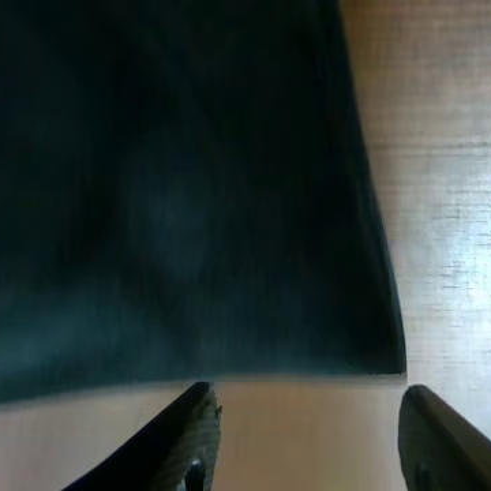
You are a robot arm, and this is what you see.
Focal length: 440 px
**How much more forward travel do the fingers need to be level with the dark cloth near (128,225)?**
1.4 cm

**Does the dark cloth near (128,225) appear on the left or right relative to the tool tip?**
Left

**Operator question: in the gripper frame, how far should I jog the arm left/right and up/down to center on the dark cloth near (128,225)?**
3.8 cm left, 3.6 cm up

